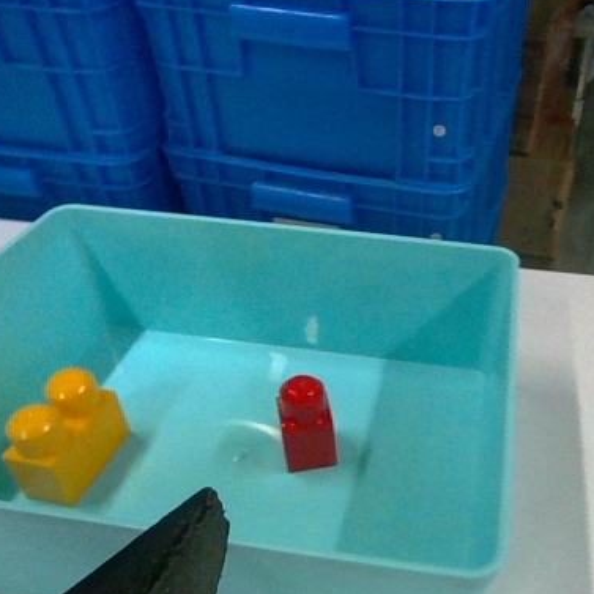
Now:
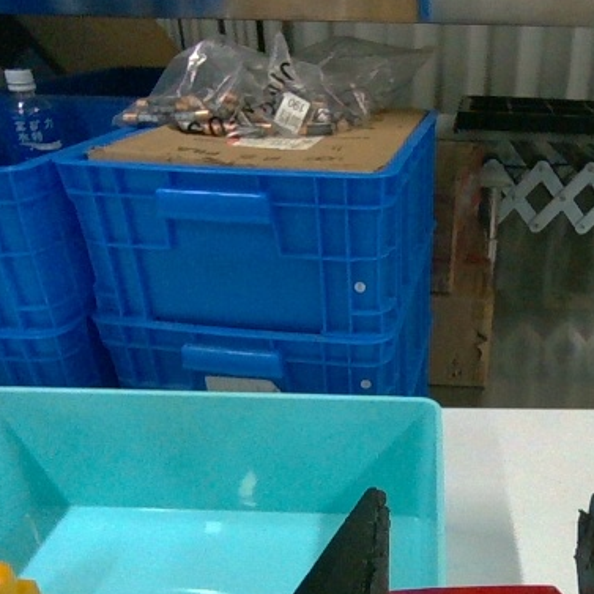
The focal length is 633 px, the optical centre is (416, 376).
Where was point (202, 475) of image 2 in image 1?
[270, 310]
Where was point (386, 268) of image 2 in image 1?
[469, 111]
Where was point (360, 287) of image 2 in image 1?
[439, 131]
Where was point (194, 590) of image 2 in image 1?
[260, 417]
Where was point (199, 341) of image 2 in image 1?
[269, 179]
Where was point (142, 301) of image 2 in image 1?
[213, 133]
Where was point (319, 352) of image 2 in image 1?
[390, 200]
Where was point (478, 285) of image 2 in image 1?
[559, 148]
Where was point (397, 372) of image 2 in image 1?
[468, 230]
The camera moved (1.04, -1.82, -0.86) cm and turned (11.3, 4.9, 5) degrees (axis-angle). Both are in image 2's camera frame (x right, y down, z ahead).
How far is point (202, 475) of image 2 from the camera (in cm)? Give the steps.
Same point in image 1: (270, 310)
Lens distortion: small
With the camera's turn undone = (270, 310) rotated by (-11.3, -4.9, -5) degrees = (212, 451)
Parallax in y = 451 - 475 = -24 px
Pixels from centre = 451 - 376 = 75 px
Depth = (focal length * move down - pixels from centre * move ahead) / parallax = (633 * (-1.82) - 75 * (-0.86)) / (-24) = (-1152.06 - (-64.5)) / (-24) = -1087.56 / (-24) = 45.3 cm
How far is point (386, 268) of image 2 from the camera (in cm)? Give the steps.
Same point in image 1: (469, 111)
Lens distortion: small
With the camera's turn undone = (469, 111) rotated by (-11.3, -4.9, -5) degrees = (397, 247)
Parallax in y = 247 - 268 = -21 px
Pixels from centre = 247 - 376 = -129 px
Depth = (focal length * move down - pixels from centre * move ahead) / parallax = (633 * (-1.82) - (-129) * (-0.86)) / (-21) = (-1152.06 - 110.94) / (-21) = -1263 / (-21) = 60.1 cm
